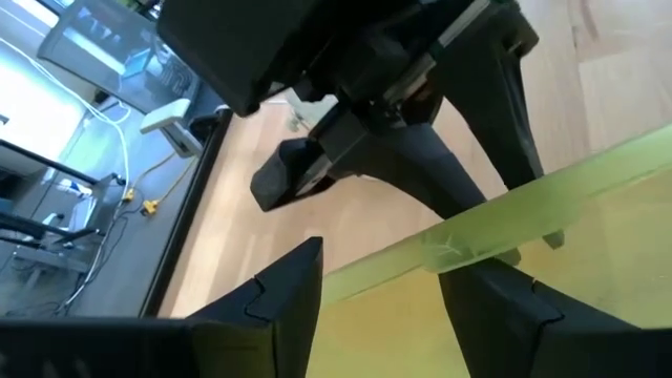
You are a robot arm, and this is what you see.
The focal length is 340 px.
**Question:** Ranking the spot at x=9, y=206 and the spot at x=212, y=181 by distance from the camera, which comes out farther?
**Answer:** The spot at x=9, y=206.

**Question:** From this vantage point, how far off is the spot at x=499, y=63?
**Answer:** 4.3 inches.

**Question:** As seen in the photo, which lies farther from the camera: the spot at x=88, y=188 or the spot at x=485, y=327?
**Answer:** The spot at x=88, y=188.

**Question:** Taking 78 inches as the threshold, is the spot at x=85, y=113 beyond it from the camera? Reply YES or NO.
**Answer:** YES.

**Question:** I'd like the distance from the camera to the spot at x=366, y=82.
**Answer:** 4.9 inches.

